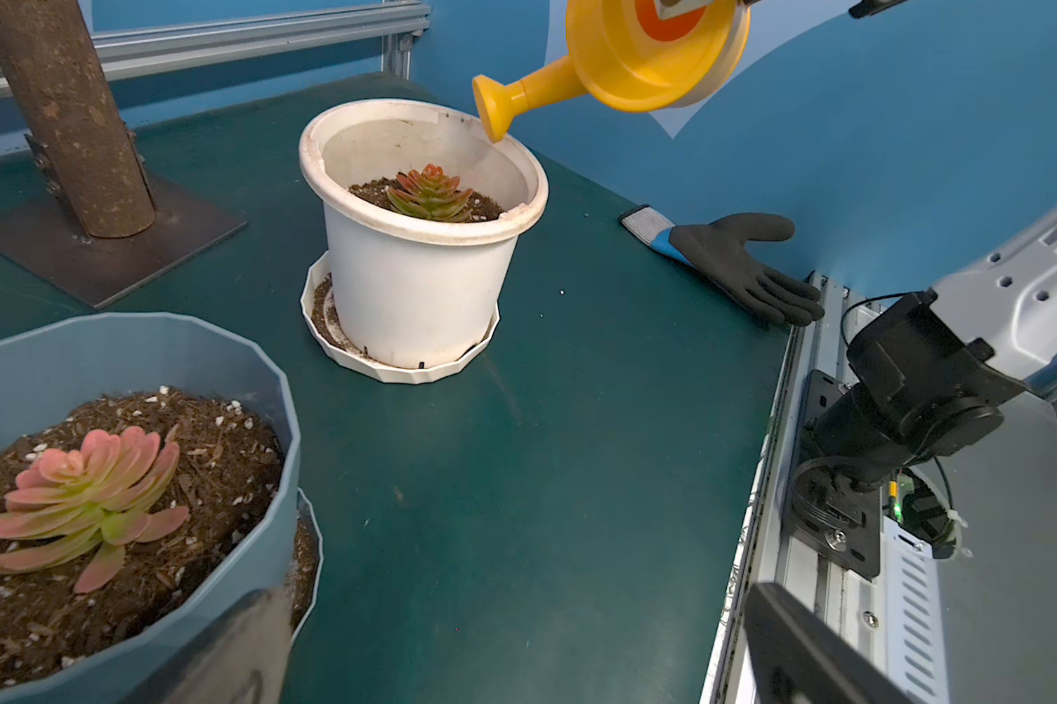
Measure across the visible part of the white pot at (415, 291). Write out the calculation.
True size ~ 18.5 cm
Edges: (405, 100), (467, 347)
Apparent size = sqrt((467 - 405)**2 + (347 - 100)**2) = 255 px
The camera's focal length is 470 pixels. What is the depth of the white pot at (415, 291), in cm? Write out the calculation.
Depth = focal length * true size / apparent size = 470 * 18.5 / 255 = 34.1 cm
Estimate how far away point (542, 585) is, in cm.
29.3
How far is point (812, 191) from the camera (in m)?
0.591
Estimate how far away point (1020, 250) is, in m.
0.285
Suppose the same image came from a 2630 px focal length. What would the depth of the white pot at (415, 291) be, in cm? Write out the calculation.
Depth = focal length * true size / apparent size = 2630 * 18.5 / 255 = 190.8 cm
